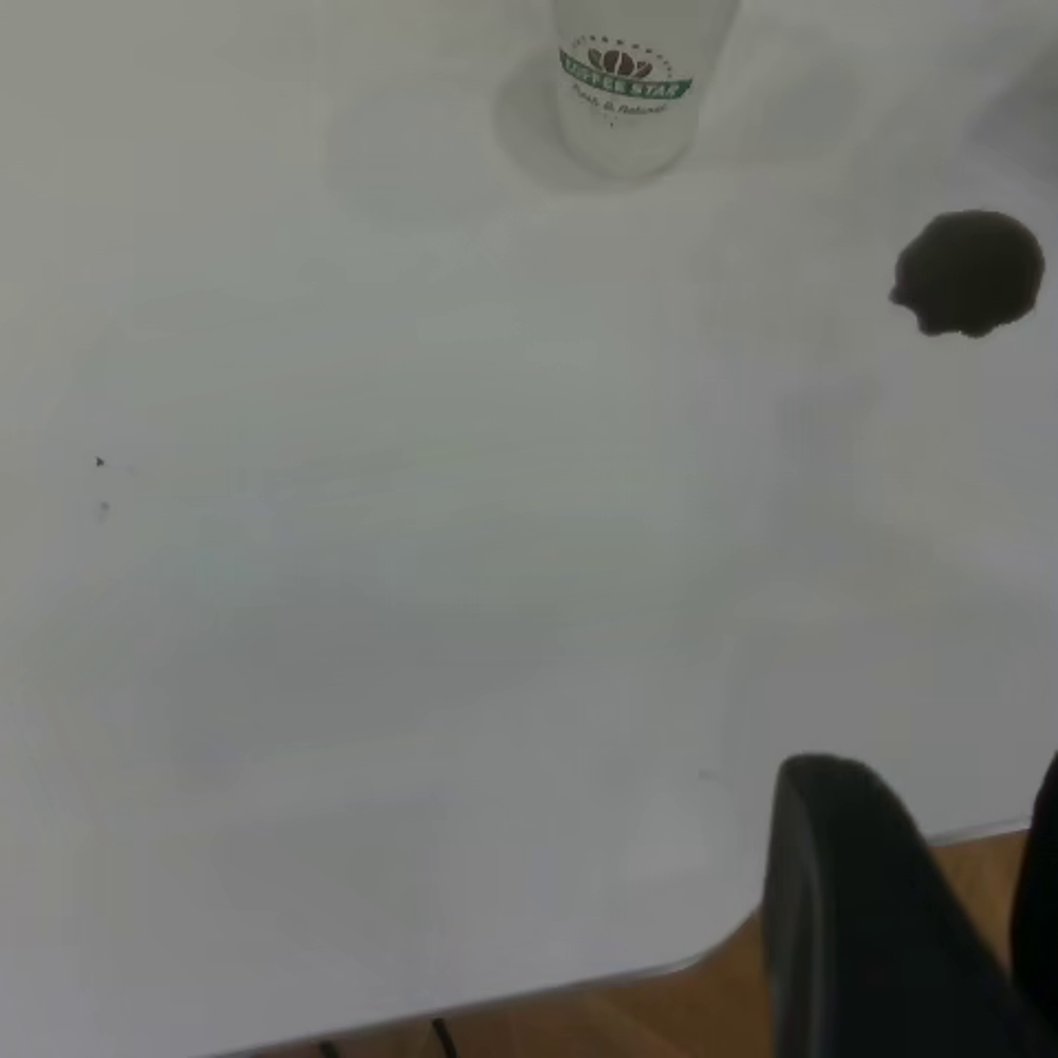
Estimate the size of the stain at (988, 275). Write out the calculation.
Actual size: about 5.8 cm
Opposite edges: (898, 267), (1041, 280)
Size in pixels = sqrt((1041 - 898)^2 + (280 - 267)^2) = 144 px
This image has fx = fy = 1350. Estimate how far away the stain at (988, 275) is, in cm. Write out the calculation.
Distance = focal length * actual size / size in pixels = 1350 * 5.8 / 144 = 54.4 cm
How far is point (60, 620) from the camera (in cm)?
51.2
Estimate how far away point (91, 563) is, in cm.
52.3
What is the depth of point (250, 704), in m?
0.495
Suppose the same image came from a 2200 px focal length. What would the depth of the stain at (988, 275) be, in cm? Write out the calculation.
Distance = focal length * actual size / size in pixels = 2200 * 5.8 / 144 = 88.6 cm
